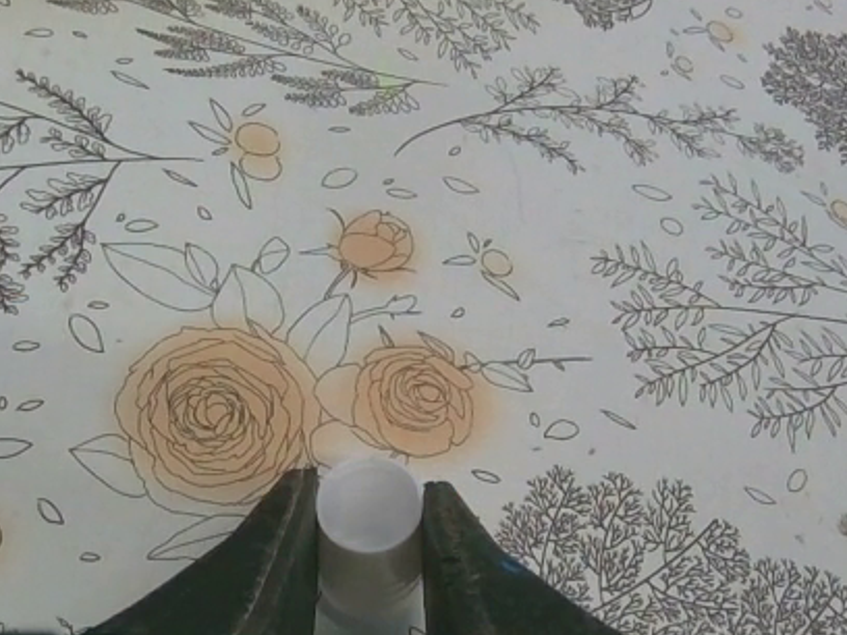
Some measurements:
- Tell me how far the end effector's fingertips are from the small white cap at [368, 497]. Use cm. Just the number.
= 1.1
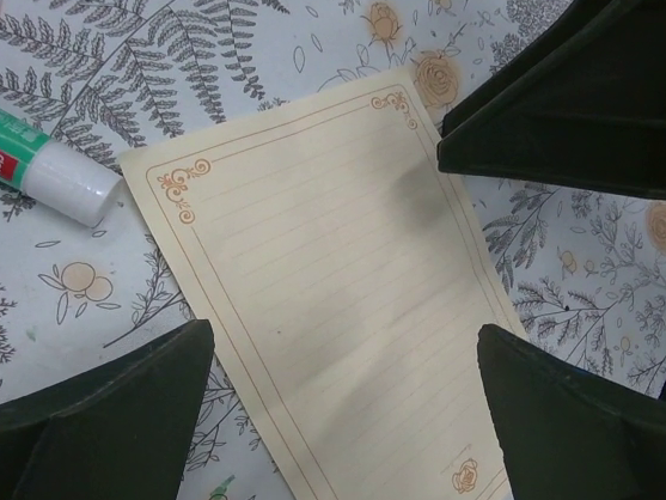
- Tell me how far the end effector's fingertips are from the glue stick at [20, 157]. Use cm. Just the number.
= 11.0
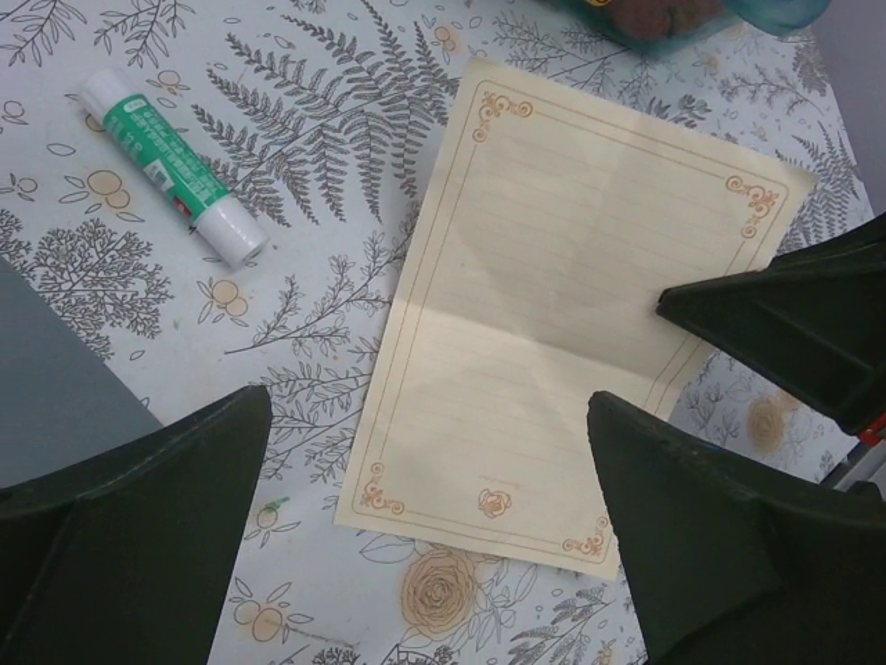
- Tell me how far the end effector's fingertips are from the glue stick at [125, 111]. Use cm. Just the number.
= 15.6
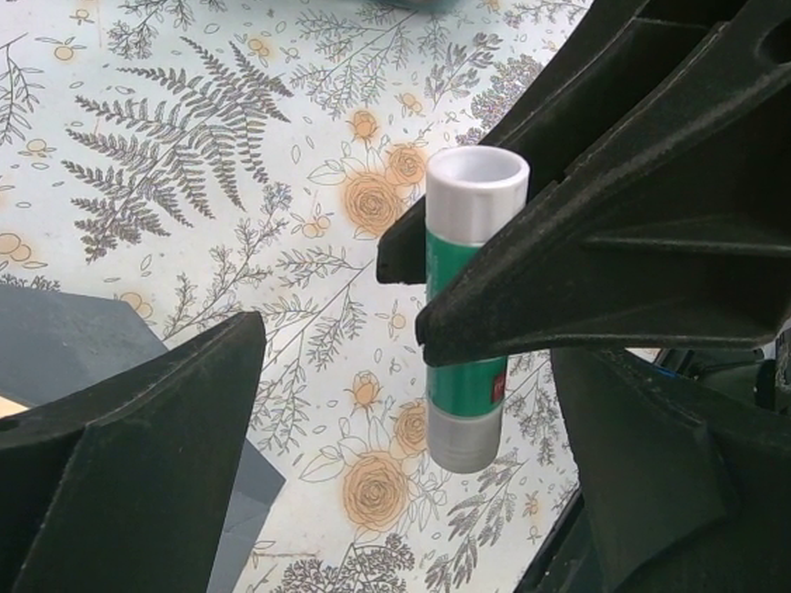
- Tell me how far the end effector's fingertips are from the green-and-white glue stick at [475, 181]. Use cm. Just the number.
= 6.1
